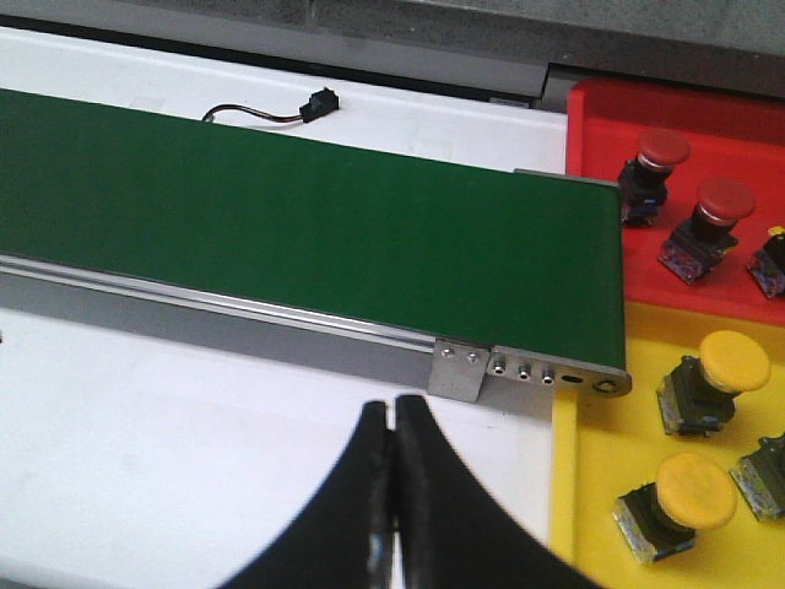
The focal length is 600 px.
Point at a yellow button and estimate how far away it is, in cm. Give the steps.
Pixel: (737, 365)
Endpoints: (702, 364), (768, 357)
Apparent size = √((768 − 702)² + (364 − 357)²) = 66 px
Physical size ≈ 3.7 cm
Depth = focal length × physical size / apparent size = 600 × 3.7 / 66 = 33.6 cm
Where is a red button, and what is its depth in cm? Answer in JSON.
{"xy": [664, 146], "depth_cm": 44.7}
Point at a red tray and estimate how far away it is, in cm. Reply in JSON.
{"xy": [734, 134], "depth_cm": 56.6}
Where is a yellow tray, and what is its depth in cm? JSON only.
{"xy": [611, 444], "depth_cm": 39.1}
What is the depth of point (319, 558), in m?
0.065
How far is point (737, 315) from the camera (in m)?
0.415
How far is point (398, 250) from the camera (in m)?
0.394
